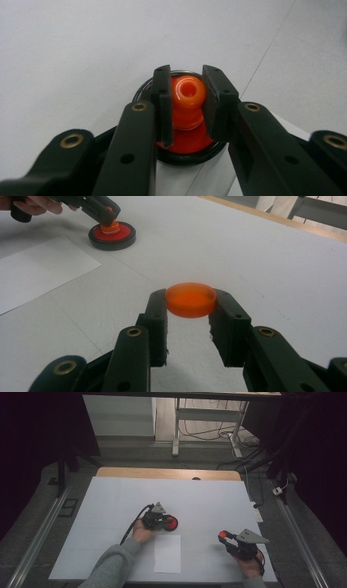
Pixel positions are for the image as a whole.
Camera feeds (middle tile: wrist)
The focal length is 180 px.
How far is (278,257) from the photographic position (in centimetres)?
26.4

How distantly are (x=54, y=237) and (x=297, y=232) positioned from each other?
0.417 m

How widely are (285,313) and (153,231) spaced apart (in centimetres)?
22.6

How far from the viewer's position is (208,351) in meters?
0.155

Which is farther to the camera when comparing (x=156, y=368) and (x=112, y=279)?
(x=112, y=279)

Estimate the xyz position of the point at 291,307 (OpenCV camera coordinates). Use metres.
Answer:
(0.132, 0.015, 0.195)

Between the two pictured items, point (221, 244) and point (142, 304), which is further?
point (221, 244)

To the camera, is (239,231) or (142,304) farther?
(239,231)

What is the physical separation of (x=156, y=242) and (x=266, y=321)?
0.618 feet

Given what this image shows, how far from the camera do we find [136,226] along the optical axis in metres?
0.306

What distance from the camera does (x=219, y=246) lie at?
0.277 meters

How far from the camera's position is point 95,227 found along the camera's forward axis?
0.274 m

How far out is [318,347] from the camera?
162 mm

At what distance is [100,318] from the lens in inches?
6.82

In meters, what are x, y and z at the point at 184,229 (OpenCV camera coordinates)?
(0.020, -0.112, 0.308)

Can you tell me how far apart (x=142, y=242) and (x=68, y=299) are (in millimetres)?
136

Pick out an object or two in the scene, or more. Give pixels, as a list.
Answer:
- orange cap [190, 298]

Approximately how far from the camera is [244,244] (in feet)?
0.938
